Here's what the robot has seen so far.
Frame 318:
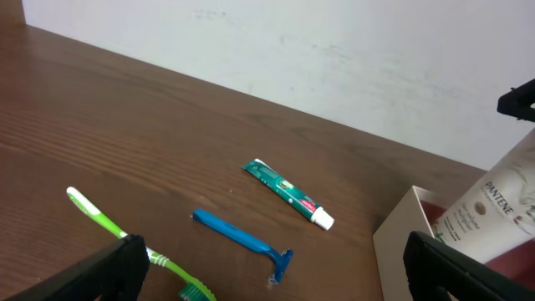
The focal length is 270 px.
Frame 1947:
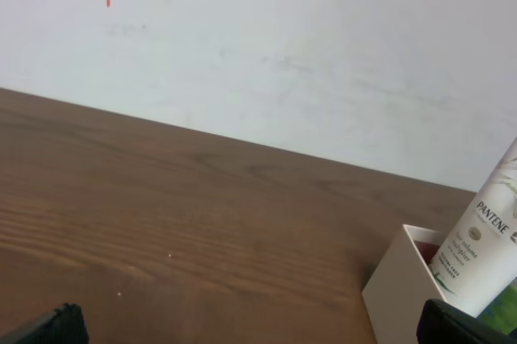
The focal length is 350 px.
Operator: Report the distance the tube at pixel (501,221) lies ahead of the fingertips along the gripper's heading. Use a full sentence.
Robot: The approach depth from the fingertips to the tube at pixel (501,221) is about 0.136 m.
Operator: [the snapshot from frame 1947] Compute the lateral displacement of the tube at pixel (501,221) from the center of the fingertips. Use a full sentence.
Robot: The TCP must translate sideways to align with the tube at pixel (501,221), by 0.176 m right.
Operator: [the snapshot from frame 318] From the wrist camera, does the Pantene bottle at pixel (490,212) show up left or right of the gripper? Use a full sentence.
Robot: The lateral correction needed for the Pantene bottle at pixel (490,212) is to the right.
